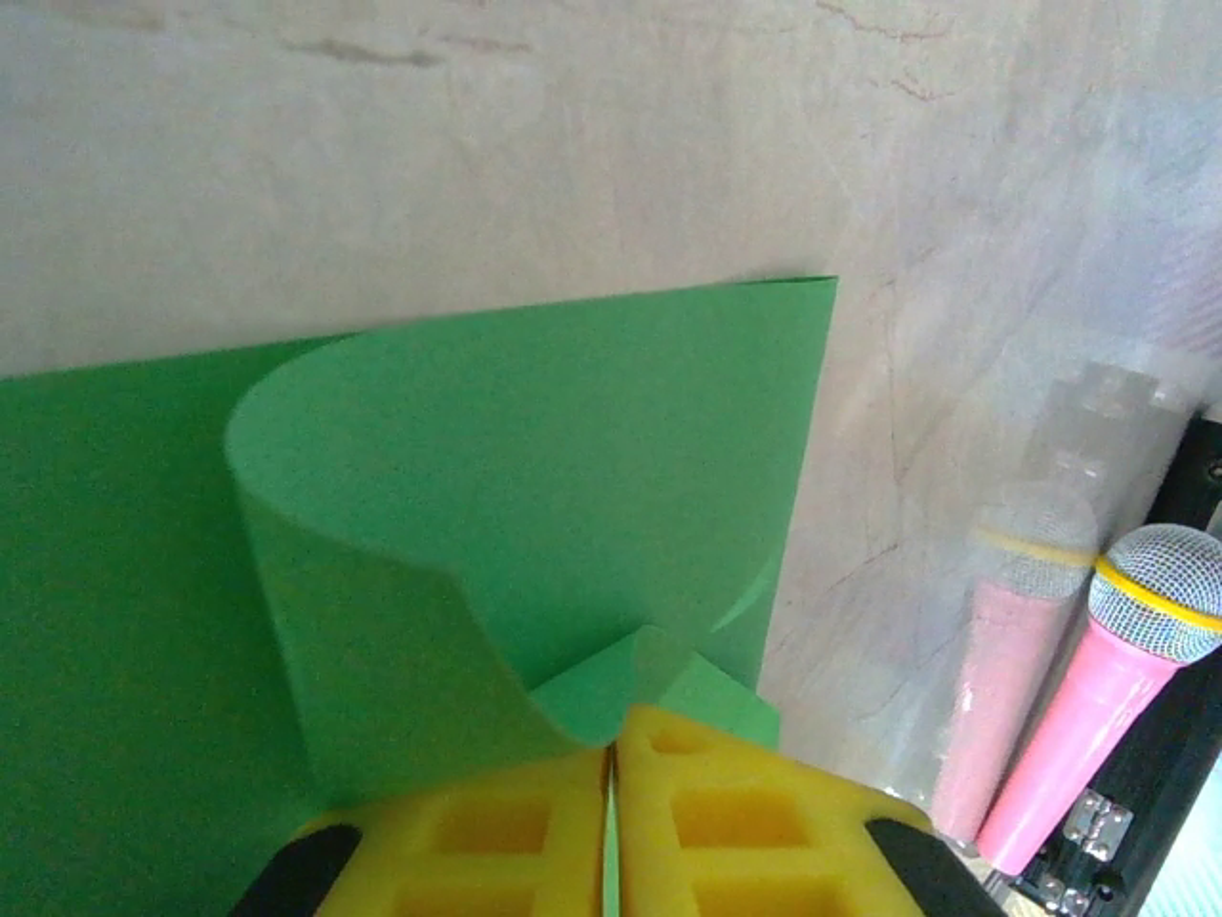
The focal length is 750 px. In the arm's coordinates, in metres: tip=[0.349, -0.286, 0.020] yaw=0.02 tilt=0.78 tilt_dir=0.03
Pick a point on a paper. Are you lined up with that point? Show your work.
Paper: pixel (482, 497)
Spot straight below the gripper: (598, 738)
Gap right in the picture: about -0.015 m
Gap up in the picture: about 0.041 m
Picture right, in the arm's axes = (cos(yaw), sin(yaw)) = (cos(0.02), sin(0.02)) = (1.000, 0.020)
Picture up, in the arm's axes = (-sin(yaw), cos(yaw)) = (-0.020, 1.000)
Move = gap right * picture right + gap up * picture up = -0.015 * (1.000, 0.020) + 0.041 * (-0.020, 1.000) = (-0.016, 0.041) m
New position = tip + move = (0.349, -0.286) + (-0.016, 0.041) = (0.333, -0.245) m
Length of the move = sqrt((-0.016)^2 + 0.041^2) = 0.044 m
Lined up (within 0.02 m)? 0.044 >= 0.02, so no
